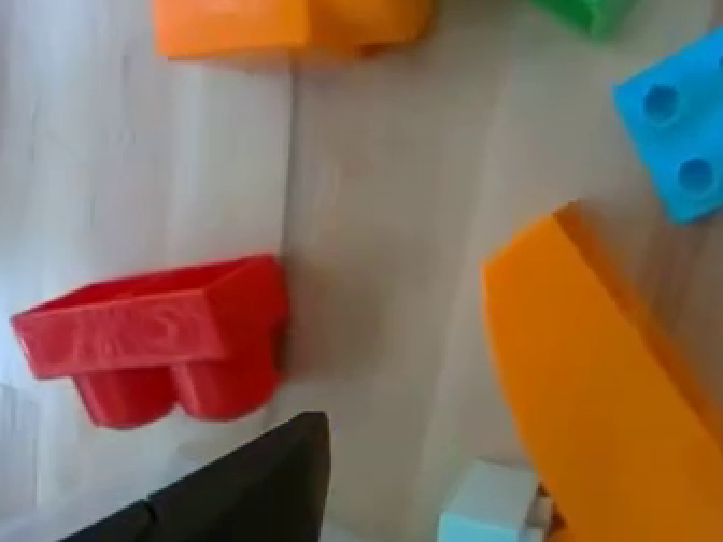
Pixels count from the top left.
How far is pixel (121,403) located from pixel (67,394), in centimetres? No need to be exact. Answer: 5 centimetres
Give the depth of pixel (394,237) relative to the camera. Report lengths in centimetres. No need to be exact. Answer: 19 centimetres
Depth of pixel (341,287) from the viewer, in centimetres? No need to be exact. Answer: 19 centimetres
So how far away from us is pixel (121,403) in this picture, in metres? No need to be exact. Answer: 0.20 metres
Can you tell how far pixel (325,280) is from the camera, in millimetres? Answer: 196 millimetres
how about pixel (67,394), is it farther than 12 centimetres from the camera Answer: Yep
